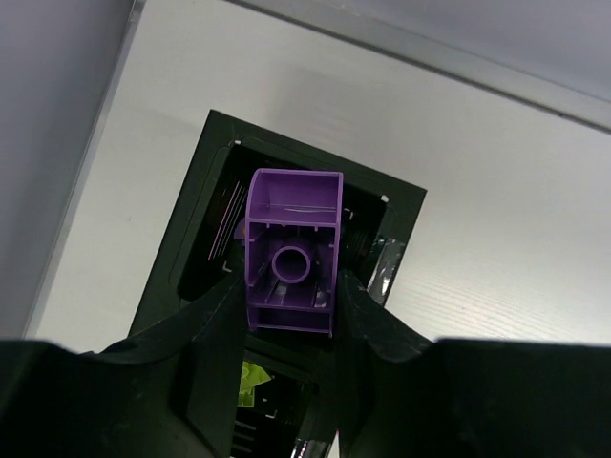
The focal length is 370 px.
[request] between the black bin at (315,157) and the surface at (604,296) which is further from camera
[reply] the surface at (604,296)
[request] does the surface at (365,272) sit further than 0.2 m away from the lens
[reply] Nope
